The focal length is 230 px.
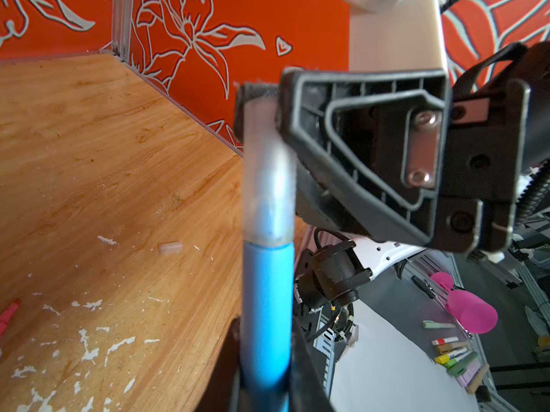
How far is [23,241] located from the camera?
290 millimetres

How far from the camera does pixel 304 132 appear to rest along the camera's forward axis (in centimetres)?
5.7

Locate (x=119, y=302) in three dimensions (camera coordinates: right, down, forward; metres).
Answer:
(-0.216, 0.126, 0.310)

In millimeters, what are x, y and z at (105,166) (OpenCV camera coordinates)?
(-320, -70, 410)

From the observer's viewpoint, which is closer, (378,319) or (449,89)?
(449,89)

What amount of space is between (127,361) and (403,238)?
0.34 m

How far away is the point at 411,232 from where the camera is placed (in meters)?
0.09

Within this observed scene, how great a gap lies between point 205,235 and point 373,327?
1.319 ft

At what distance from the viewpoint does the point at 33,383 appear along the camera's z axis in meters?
0.23

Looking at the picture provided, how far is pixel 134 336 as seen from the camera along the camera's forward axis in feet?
0.98

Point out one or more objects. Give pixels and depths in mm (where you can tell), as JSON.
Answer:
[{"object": "loose cap", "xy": [171, 247], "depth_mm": 380}, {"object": "clear pen cap", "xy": [265, 179]}, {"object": "table", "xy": [30, 142], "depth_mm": 362}]

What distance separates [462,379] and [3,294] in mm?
842

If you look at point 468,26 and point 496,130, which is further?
point 468,26

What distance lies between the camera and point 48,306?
0.886ft

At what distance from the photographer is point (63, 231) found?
1.048ft

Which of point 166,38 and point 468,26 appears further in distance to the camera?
point 166,38

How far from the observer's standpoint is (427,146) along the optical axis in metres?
0.10

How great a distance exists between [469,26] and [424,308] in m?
0.60
